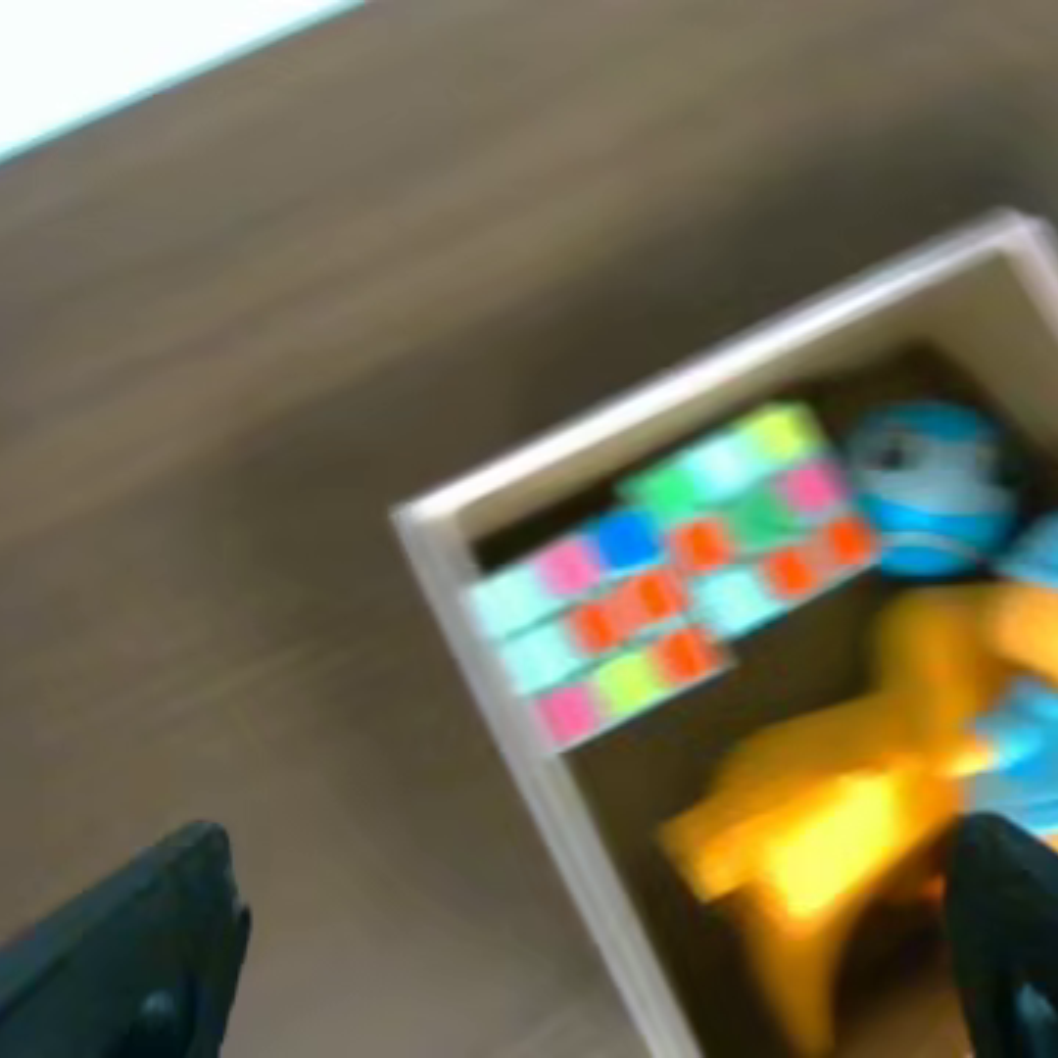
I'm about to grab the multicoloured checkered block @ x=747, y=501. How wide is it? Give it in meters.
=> To grasp the multicoloured checkered block @ x=747, y=501, the gripper must open about 0.057 m.
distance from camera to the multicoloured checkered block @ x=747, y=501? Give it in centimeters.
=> The depth of the multicoloured checkered block @ x=747, y=501 is 29.2 cm.
